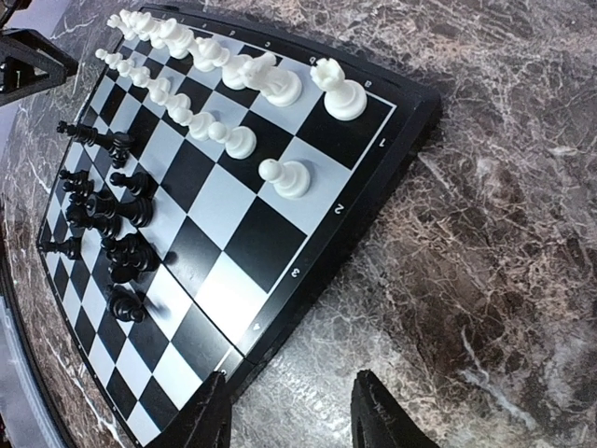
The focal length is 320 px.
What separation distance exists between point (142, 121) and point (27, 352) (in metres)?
0.412

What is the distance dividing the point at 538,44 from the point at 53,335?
0.475 m

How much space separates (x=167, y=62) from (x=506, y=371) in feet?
0.857

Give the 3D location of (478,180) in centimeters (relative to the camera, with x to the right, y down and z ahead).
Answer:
(7.8, -1.8, 11.5)

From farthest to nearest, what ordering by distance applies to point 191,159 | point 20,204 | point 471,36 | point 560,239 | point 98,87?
point 20,204, point 98,87, point 191,159, point 471,36, point 560,239

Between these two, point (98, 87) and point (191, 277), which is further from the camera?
point (98, 87)

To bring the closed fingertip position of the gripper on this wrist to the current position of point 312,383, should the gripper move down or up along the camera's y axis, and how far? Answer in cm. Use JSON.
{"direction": "down", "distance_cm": 2.3}

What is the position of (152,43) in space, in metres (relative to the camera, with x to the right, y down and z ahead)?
(-0.102, -0.134, 0.196)

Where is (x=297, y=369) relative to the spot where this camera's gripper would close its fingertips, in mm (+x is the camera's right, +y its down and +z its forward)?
(3, 18, 51)

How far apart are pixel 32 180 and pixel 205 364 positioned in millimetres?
413

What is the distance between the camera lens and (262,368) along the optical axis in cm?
15.1

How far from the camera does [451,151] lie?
12.2 centimetres

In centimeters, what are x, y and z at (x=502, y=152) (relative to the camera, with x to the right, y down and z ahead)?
(8.8, -3.0, 11.1)

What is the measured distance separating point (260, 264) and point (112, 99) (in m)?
0.199

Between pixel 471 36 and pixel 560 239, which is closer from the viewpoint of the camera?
pixel 560 239

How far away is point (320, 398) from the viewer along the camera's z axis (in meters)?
0.137

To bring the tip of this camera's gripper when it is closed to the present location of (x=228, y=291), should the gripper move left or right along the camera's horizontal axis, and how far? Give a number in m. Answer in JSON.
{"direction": "left", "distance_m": 0.030}

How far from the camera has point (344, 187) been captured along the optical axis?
0.126 meters

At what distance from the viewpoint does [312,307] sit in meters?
0.145

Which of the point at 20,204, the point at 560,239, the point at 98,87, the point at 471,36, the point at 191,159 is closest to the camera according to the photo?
the point at 560,239

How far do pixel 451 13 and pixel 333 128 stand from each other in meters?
0.091

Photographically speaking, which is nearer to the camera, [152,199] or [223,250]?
[223,250]

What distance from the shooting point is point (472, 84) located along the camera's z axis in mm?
118

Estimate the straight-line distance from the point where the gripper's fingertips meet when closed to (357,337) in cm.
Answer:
4.9

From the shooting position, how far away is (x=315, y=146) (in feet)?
0.437

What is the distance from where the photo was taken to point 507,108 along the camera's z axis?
11.0 cm

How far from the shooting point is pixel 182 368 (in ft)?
0.518
